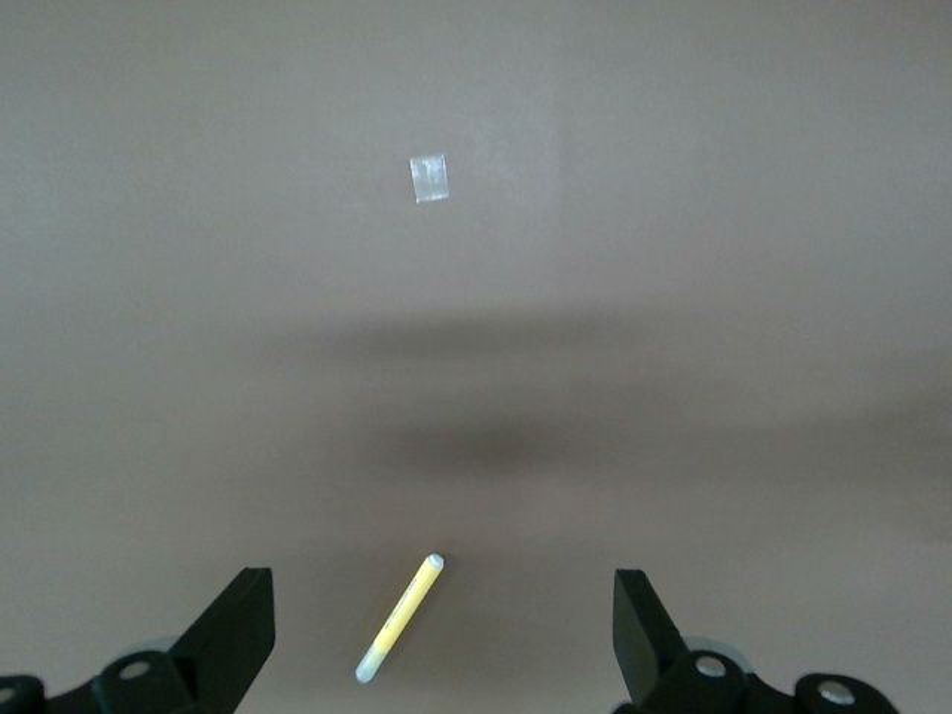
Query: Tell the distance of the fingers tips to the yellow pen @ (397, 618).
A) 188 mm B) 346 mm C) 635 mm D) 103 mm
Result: B)
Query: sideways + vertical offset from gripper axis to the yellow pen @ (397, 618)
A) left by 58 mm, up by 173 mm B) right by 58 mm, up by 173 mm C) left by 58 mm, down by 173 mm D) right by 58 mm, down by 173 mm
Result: C)
